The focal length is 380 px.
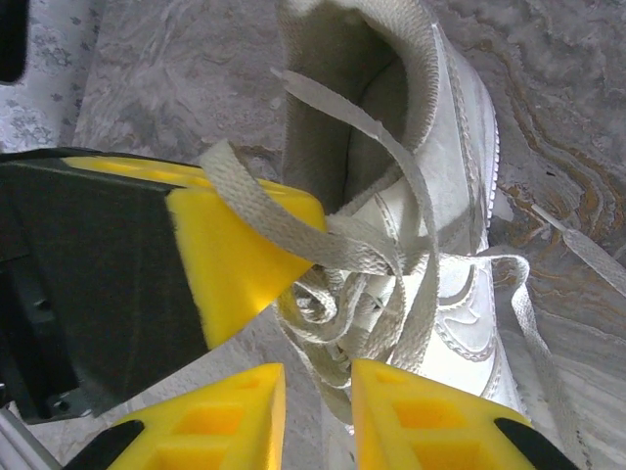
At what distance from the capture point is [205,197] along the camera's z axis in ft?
0.251

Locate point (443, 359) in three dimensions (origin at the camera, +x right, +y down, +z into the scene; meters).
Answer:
(0.042, 0.040, 0.122)

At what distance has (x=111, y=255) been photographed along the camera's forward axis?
77 mm

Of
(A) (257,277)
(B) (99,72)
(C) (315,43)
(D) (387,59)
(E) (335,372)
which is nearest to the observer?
(A) (257,277)

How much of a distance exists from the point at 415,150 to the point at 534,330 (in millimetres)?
113

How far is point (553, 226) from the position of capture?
0.581ft

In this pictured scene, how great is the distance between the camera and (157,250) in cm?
7.6

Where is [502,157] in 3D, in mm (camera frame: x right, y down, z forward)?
(96, -40, 195)

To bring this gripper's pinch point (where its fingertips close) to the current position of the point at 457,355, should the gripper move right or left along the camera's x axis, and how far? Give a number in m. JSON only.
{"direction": "right", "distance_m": 0.046}

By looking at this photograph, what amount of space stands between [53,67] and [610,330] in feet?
2.211

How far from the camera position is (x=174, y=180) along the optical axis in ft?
0.284

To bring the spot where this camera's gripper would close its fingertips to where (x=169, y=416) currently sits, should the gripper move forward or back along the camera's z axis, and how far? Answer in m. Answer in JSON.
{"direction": "back", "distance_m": 0.027}

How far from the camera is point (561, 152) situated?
0.591 ft

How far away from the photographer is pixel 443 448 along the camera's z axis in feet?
0.193

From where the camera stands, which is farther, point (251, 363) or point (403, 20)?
point (251, 363)

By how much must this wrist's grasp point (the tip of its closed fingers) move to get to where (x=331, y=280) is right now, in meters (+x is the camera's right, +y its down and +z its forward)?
(0.004, -0.023, 0.015)

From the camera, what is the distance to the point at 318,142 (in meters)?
0.161

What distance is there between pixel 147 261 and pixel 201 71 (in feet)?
1.098

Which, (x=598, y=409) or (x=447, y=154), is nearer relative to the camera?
(x=447, y=154)

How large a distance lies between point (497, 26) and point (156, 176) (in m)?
0.208

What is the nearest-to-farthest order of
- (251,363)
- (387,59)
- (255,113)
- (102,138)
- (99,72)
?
(387,59)
(251,363)
(255,113)
(102,138)
(99,72)

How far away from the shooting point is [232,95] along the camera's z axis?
32.8 centimetres

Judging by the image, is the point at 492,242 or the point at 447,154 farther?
the point at 492,242

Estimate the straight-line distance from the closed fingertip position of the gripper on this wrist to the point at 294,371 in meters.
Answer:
0.161

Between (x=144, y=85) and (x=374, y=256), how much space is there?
1.358 feet

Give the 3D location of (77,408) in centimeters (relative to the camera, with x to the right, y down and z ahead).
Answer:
(-5.7, 4.2, 9.1)

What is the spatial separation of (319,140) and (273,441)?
119 millimetres
